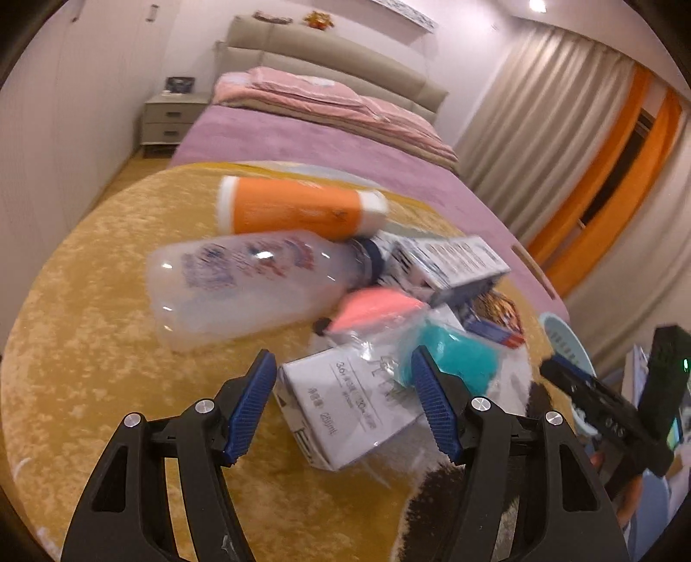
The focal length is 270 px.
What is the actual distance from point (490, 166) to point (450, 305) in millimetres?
2482

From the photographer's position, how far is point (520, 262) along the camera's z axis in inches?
42.64

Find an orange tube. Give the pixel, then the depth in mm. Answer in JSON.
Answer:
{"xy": [298, 210], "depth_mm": 167}

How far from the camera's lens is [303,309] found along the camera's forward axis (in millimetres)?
163

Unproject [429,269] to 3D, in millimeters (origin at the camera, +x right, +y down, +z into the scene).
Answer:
(60, -12, 184)

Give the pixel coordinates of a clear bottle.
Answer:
[250, 285]

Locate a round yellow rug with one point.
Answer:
(95,328)

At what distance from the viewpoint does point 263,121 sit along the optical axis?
39.81 inches

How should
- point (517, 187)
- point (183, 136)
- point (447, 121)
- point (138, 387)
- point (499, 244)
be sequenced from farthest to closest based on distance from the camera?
point (447, 121) > point (517, 187) > point (183, 136) > point (499, 244) > point (138, 387)

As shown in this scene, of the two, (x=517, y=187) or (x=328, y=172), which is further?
(x=517, y=187)

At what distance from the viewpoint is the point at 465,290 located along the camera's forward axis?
0.21 m

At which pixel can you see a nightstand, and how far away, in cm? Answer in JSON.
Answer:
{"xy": [172, 118], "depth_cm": 125.8}

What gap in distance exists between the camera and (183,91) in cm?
132.9

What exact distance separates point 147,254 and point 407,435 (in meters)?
0.22

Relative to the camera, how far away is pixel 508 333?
0.779 ft

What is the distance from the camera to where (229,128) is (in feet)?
2.75

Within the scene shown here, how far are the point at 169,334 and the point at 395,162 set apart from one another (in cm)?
135.3

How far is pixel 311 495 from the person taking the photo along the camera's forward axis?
10.8 centimetres

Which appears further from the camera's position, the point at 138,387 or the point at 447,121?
the point at 447,121

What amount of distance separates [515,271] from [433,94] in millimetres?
1888

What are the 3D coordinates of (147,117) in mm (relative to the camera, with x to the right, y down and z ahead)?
(-1377, -1168, 1163)

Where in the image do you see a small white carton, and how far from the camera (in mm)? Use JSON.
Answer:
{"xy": [354, 402], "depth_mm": 122}
